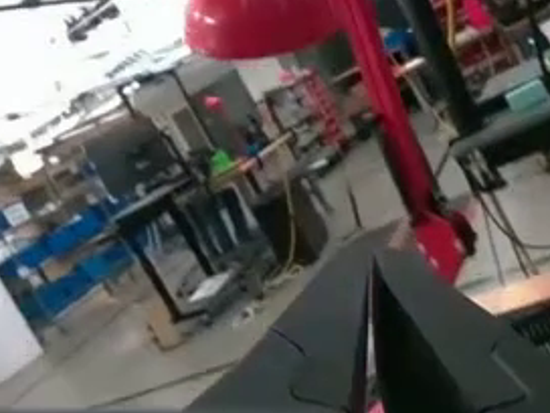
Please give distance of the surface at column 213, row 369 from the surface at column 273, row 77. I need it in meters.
about 2.02 m

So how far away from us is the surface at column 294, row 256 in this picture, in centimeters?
about 411 cm

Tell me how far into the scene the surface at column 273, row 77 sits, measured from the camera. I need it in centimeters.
about 444 cm

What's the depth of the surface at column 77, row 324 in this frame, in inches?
about 214 in

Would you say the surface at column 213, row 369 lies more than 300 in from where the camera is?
no

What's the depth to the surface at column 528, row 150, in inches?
about 40 in

